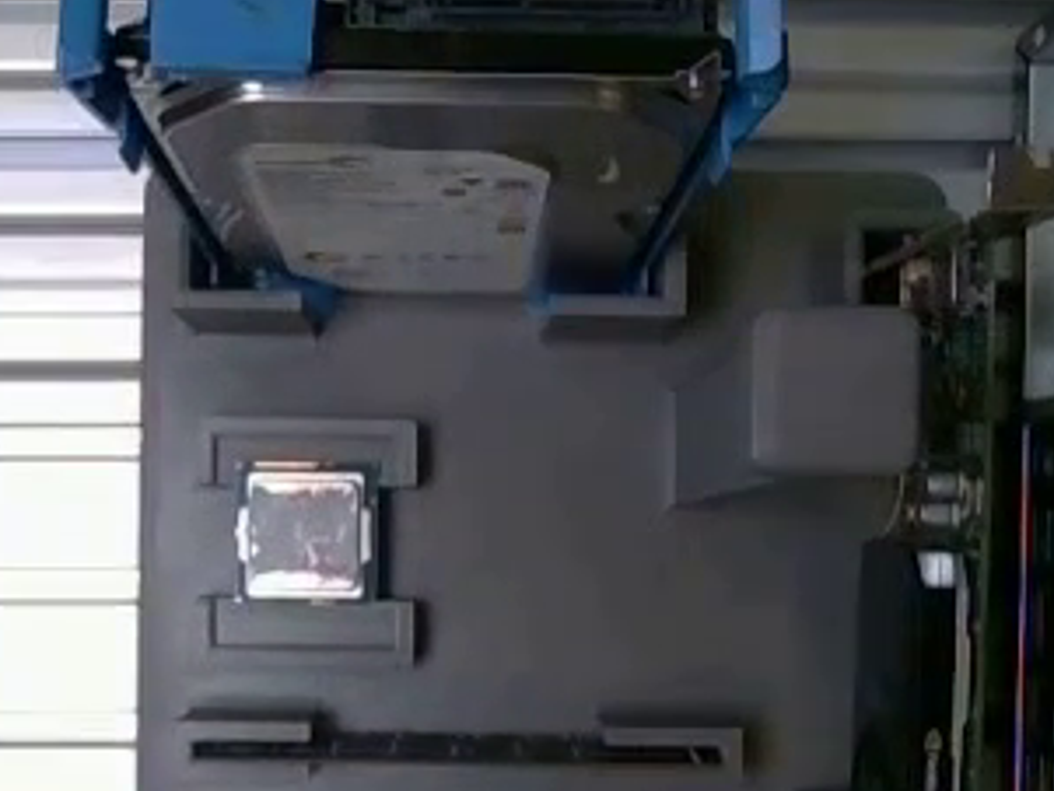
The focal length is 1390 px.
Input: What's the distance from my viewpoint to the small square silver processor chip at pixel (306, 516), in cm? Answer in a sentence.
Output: Looking through the camera, the small square silver processor chip at pixel (306, 516) is about 35.8 centimeters away.
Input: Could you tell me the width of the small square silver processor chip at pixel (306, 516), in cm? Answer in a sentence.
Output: Side to side, the width of the small square silver processor chip at pixel (306, 516) is about 3.4 centimeters.
